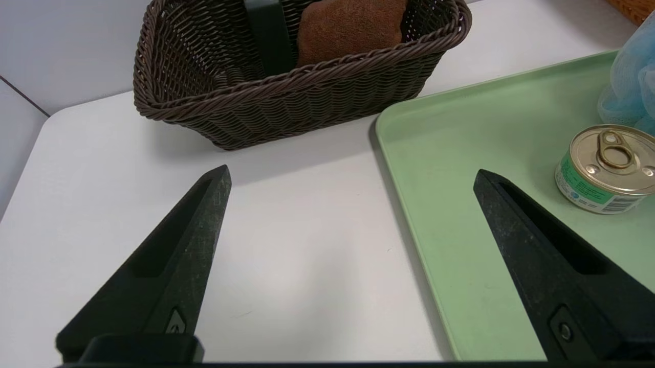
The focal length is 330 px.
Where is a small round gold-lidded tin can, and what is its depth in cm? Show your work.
Position in the image: (603, 168)
Edges: (605, 124), (605, 213)
Size in pixels = 213 − 124 = 89 px
Real size ≈ 7.3 cm
Distance = focal length × real size / size in pixels = 330 × 7.3 / 89 = 27.1 cm
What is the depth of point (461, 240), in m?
0.27
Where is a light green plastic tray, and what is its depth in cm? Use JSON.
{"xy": [460, 154], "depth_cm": 31.6}
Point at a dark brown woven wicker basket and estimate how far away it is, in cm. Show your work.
Position in the image: (306, 97)
Edges: (133, 74), (430, 74)
Size in pixels = 430 − 133 = 297 px
Real size ≈ 27.5 cm
Distance = focal length × real size / size in pixels = 330 × 27.5 / 297 = 30.6 cm
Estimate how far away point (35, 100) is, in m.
0.45
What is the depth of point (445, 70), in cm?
38.5
